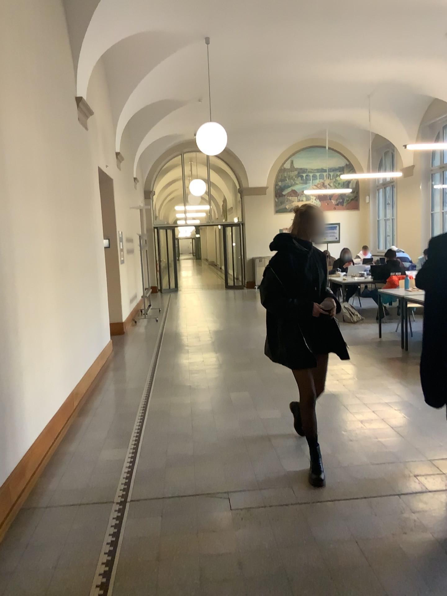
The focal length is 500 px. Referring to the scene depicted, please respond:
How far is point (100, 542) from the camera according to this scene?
8.46ft

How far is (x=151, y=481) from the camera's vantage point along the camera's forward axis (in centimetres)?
320

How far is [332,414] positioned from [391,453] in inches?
32.2

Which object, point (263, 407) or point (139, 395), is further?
point (139, 395)

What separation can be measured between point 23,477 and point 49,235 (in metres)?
1.93

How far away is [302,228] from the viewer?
131 inches

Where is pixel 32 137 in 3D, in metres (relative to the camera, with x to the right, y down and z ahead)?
(-1.43, -1.16, 3.72)

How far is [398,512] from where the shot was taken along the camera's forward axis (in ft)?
9.01

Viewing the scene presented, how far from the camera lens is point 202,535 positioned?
2.61 meters

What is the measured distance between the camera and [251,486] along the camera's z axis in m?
3.09

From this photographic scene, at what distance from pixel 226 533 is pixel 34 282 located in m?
2.14

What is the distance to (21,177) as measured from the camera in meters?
3.37

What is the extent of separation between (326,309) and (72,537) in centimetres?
204

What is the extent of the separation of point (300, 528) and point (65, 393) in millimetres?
2534

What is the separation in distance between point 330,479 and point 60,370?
239 centimetres

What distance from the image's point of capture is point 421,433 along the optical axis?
3.80 m

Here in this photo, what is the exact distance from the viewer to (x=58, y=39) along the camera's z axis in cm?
459

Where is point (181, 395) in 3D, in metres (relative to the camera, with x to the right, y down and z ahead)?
(-0.40, 1.03, 4.89)

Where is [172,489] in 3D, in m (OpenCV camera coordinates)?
(-0.31, 1.24, 3.10)
